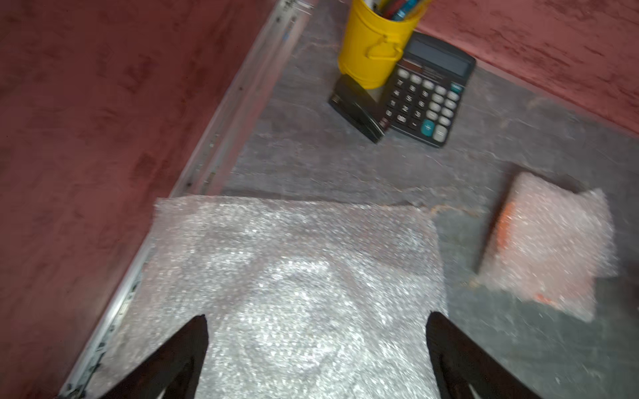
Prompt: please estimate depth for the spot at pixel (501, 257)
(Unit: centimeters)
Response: 30.9 centimeters

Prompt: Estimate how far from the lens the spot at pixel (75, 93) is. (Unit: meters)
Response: 0.185 meters

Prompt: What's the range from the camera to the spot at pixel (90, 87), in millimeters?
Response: 193 millimeters

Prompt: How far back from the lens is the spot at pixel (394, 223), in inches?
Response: 13.1 inches

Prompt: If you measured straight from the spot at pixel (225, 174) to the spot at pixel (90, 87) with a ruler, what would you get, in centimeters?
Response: 16.1 centimeters

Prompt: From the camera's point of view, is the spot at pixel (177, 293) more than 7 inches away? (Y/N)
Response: Y

